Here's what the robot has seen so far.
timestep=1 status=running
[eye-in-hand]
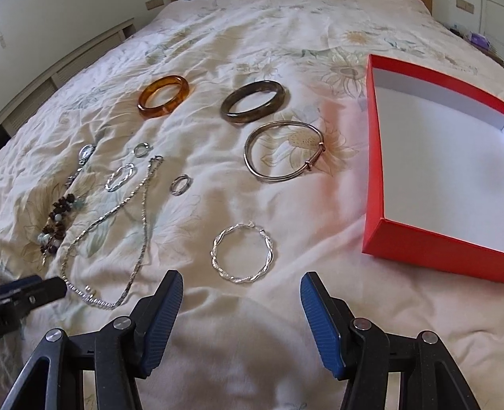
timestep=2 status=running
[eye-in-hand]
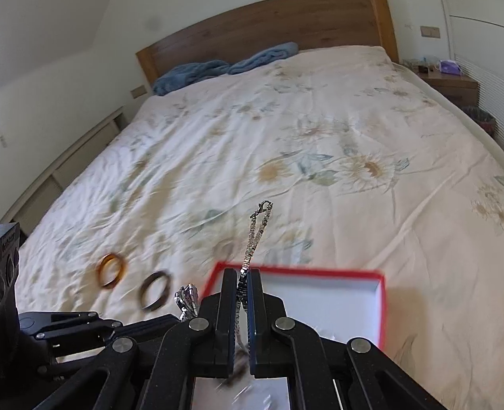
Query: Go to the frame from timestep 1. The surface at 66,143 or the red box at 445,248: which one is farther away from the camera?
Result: The surface at 66,143 is farther.
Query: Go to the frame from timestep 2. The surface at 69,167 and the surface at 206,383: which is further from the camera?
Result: It would be the surface at 69,167.
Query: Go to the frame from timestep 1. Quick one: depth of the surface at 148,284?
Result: The depth is 13 centimetres.
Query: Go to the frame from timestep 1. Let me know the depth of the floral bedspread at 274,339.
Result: About 11 centimetres.
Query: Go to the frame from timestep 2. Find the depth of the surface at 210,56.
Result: The surface at 210,56 sits about 148 centimetres away.
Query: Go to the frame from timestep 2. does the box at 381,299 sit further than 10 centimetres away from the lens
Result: Yep.
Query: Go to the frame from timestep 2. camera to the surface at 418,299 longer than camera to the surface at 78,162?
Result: Nope.
